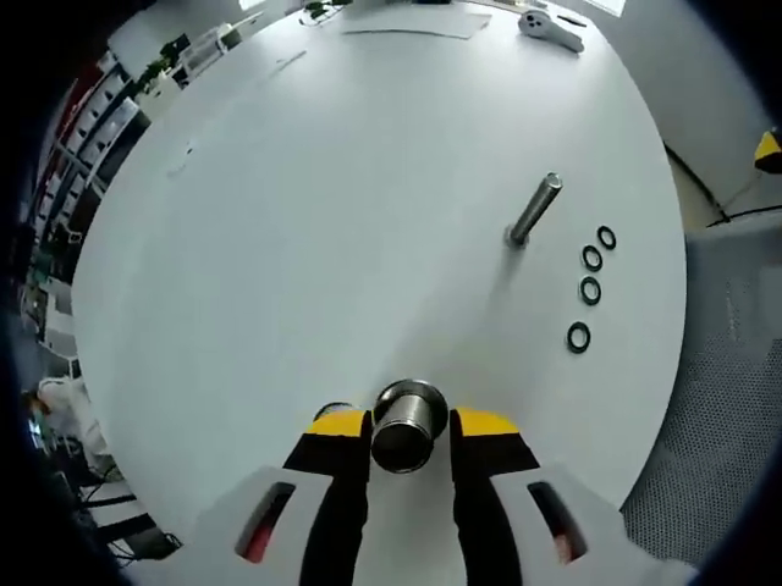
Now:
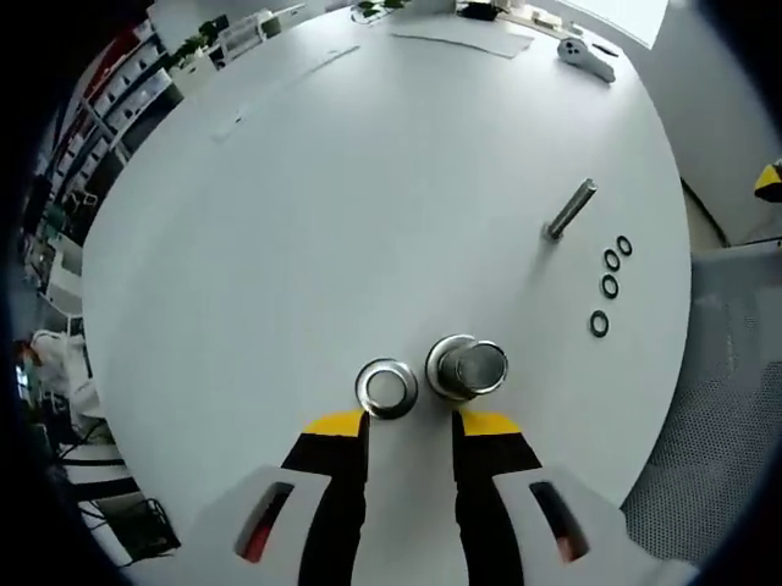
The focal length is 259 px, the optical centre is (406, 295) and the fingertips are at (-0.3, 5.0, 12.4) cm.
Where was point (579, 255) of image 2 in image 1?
[555, 254]
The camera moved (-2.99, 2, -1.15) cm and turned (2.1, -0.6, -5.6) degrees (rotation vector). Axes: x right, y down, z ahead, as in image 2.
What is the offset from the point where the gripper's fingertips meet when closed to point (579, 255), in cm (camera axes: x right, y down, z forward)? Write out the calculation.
In image 1: (555, 254)
Lens distortion: too large to triangulate
Estimated depth ≈ 16.2 cm
Right of the camera ≈ 13.1 cm
Down from the camera ≈ -3.0 cm
From the fingertips = (right, down, depth) - fingertips = (13.1, -3.0, 16.2) - (-0.3, 5.0, 12.4) = (13.4, -8.0, 3.8) cm
If I closed now, would that point be between the fingertips? no
